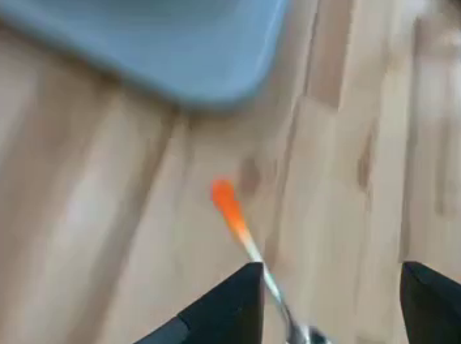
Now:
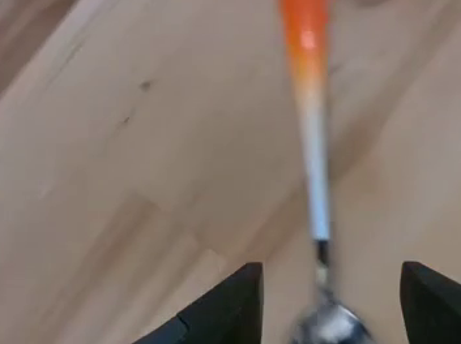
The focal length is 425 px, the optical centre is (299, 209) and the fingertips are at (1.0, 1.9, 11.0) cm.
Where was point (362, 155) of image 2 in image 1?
[276, 258]
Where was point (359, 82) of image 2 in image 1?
[262, 227]
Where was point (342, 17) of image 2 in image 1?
[244, 204]
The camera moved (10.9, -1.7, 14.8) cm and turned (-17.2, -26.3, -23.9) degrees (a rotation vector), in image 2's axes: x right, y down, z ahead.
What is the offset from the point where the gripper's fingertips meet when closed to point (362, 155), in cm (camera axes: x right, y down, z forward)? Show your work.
In image 1: (276, 258)
Lens distortion: small
Without the rotation = (276, 258) rotated by (17.2, 26.3, 23.9) degrees = (486, 159)
Disparity in x = 486 - 362 = 124 px
Pixels from centre = 486 - 299 = 187 px
Depth = (focal length × move right - pixels from centre × move ahead) / disparity = (425 × 10.9 - 187 × 14.8) / 124 = (4632.5 - 2767.6) / 124 = 1864.9 / 124 = 15.0 cm
Right of the camera = (x - centre x) × depth / focal length = (362 - 299) × 15.0 / 425 = 2.2 cm
Down from the camera = (y - centre y) × depth / focal length = (155 - 209) × 15.0 / 425 = -1.9 cm
From the fingertips = (right, down, depth) - fingertips = (2.2, -1.9, 15.0) - (1.0, 1.9, 11.0) = (1.2, -3.8, 4.0) cm
Would the fingertips close on that exact spot? no
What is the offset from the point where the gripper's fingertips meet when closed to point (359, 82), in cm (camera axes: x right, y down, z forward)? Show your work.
In image 1: (262, 227)
Lens distortion: small
Without the rotation = (262, 227) rotated by (17.2, 26.3, 23.9) degrees = (487, 121)
Disparity in x = 487 - 359 = 128 px
Pixels from centre = 487 - 299 = 188 px
Depth = (focal length × move right - pixels from centre × move ahead) / disparity = (425 × 10.9 - 188 × 14.8) / 128 = (4632.5 - 2782.4) / 128 = 1850.1 / 128 = 14.5 cm
Right of the camera = (x - centre x) × depth / focal length = (359 - 299) × 14.5 / 425 = 2.0 cm
Down from the camera = (y - centre y) × depth / focal length = (82 - 209) × 14.5 / 425 = -4.3 cm
From the fingertips = (right, down, depth) - fingertips = (2.0, -4.3, 14.5) - (1.0, 1.9, 11.0) = (1.0, -6.2, 3.5) cm
Would the fingertips close on that exact spot? no
